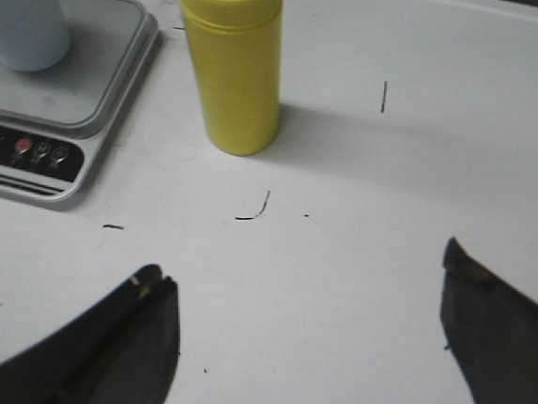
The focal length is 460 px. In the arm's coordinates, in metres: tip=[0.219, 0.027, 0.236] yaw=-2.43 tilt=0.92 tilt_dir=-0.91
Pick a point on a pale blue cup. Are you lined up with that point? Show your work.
Pale blue cup: at (34, 32)
Going straight down, the gripper lands at: (289, 396)
Gap right in the image ≈ -0.187 m
Gap up in the image ≈ 0.231 m
Image right, in the arm's axes = (cos(yaw), sin(yaw)) = (cos(-2.43), sin(-2.43)) = (-0.757, -0.653)
Image up, in the arm's axes = (-sin(yaw), cos(yaw)) = (0.653, -0.757)
Move = gap right · image right + gap up · image up = -0.187 · (-0.757, -0.653) + 0.231 · (0.653, -0.757) = (0.292, -0.053) m
Target = tip + move = (0.219, 0.027) + (0.292, -0.053) = (0.511, -0.026) m
Distance to move = √(0.292² + (-0.053)²) = 0.297 m
Lined up (within 0.02 m)? 0.297 ≥ 0.02, so no
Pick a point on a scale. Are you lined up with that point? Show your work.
Scale: at (63, 110)
Going straight down, the gripper lands at: (289, 396)
Gap right in the image ≈ -0.175 m
Gap up in the image ≈ 0.196 m
Image right, in the arm's axes = (cos(yaw), sin(yaw)) = (cos(-2.43), sin(-2.43)) = (-0.757, -0.653)
Image up, in the arm's axes = (-sin(yaw), cos(yaw)) = (0.653, -0.757)
Move = gap right · image right + gap up · image up = -0.175 · (-0.757, -0.653) + 0.196 · (0.653, -0.757) = (0.260, -0.034) m
Target = tip + move = (0.219, 0.027) + (0.260, -0.034) = (0.479, -0.007) m
Distance to move = √(0.260² + (-0.034)²) = 0.262 m
Lined up (within 0.02 m)? 0.262 ≥ 0.02, so no
